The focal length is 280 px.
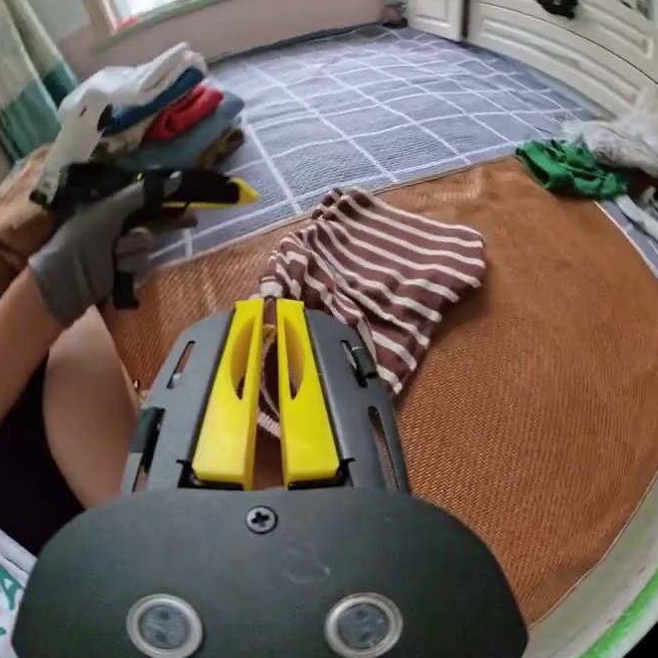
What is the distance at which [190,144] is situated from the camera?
0.47m

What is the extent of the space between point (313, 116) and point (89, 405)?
2.802 feet

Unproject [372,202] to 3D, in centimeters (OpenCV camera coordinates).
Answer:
(8.3, -22.6, 47.4)

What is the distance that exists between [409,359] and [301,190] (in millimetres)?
380

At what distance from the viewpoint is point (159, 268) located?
16.89 inches

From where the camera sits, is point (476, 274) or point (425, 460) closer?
point (425, 460)

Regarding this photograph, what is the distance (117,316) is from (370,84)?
3.489 feet

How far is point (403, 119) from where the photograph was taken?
24.77 inches

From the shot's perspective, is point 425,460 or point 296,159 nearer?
point 425,460

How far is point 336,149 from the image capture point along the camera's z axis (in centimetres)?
57.3

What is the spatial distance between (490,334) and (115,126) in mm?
729

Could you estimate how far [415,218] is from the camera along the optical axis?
1.512 ft

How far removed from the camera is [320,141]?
0.59 metres

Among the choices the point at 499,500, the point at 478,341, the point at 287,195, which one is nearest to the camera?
the point at 499,500

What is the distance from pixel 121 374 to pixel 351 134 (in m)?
0.71

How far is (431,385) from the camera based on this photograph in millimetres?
336

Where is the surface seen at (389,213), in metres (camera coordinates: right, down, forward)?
(0.111, -0.201, 0.467)

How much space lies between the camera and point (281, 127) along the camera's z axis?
64.1cm

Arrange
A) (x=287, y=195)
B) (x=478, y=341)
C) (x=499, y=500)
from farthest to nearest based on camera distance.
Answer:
(x=287, y=195), (x=478, y=341), (x=499, y=500)

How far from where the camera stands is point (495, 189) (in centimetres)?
48.9

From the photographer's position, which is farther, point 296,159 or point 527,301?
point 296,159

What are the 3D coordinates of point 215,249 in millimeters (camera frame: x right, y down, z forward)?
(-196, -137, 446)

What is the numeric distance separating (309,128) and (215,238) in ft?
1.44
